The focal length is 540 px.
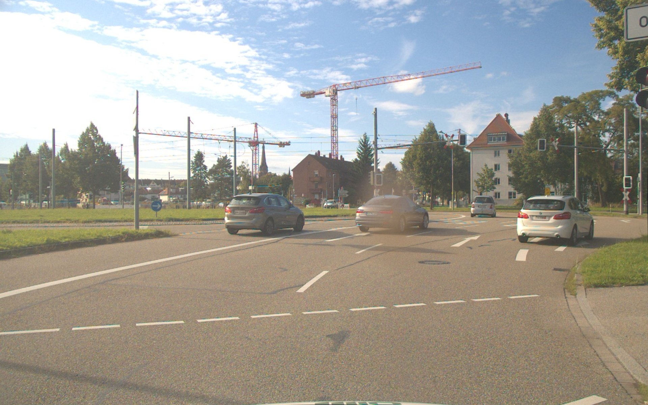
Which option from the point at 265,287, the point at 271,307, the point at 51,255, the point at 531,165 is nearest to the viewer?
the point at 271,307

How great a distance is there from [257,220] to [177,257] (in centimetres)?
678

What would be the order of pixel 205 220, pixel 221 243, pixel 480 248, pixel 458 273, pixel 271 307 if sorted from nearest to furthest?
1. pixel 271 307
2. pixel 458 273
3. pixel 480 248
4. pixel 221 243
5. pixel 205 220

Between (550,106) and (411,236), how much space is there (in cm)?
5441

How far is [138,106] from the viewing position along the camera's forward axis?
19008 millimetres

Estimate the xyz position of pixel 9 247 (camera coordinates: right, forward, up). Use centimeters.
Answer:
(-787, 1343, -114)

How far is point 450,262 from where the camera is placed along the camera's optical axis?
504 inches

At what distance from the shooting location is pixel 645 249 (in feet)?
47.3

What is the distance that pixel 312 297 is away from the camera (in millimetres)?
8368

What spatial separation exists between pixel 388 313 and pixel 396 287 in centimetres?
209

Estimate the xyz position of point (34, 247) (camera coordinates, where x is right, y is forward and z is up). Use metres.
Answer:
(-7.56, 13.96, -1.18)

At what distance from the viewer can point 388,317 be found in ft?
22.8

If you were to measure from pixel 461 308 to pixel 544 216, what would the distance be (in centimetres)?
1086

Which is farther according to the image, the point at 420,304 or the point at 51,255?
the point at 51,255

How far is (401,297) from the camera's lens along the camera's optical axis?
333 inches

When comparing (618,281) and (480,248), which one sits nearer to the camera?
(618,281)

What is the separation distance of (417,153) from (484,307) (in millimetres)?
70493

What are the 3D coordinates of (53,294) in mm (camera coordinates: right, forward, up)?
(-4206, 8309, -1380)

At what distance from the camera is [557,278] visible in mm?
10507

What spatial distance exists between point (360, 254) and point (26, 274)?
774 cm

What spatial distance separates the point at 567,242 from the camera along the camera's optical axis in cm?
1751

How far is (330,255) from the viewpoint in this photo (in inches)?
556
